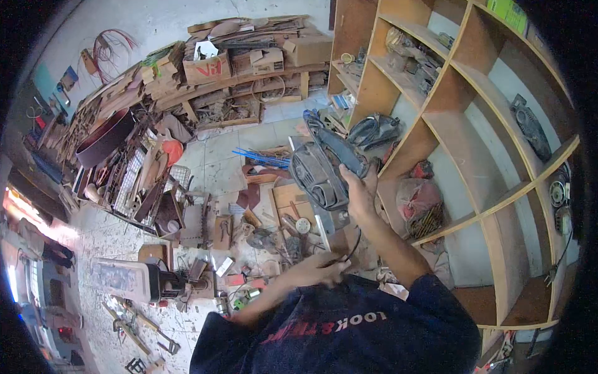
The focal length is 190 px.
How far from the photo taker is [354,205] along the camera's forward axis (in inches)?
15.25

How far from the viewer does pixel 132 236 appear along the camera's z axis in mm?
1391

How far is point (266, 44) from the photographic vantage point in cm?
152.7

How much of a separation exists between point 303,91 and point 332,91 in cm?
88.3

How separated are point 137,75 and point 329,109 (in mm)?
1851

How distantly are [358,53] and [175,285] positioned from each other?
1652 millimetres

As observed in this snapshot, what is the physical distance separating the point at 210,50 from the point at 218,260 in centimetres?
183.0

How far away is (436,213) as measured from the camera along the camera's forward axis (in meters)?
0.804

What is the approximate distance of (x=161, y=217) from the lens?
3.400 ft

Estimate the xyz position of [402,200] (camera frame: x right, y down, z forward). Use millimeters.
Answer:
(535, 63, 886)

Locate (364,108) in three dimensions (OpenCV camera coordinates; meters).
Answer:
(0.379, -0.453, 1.005)

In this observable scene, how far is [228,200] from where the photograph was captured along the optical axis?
160.4 cm

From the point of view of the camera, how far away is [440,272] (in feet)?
2.457

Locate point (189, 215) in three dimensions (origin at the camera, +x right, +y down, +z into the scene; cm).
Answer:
(-94.4, 24.1, 146.3)

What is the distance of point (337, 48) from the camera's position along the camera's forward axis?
941mm

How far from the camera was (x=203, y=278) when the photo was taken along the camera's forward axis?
1.246m

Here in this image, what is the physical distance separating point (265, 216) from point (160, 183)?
0.877 metres

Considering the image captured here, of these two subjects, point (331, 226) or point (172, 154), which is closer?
point (331, 226)

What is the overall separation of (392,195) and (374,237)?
669 mm
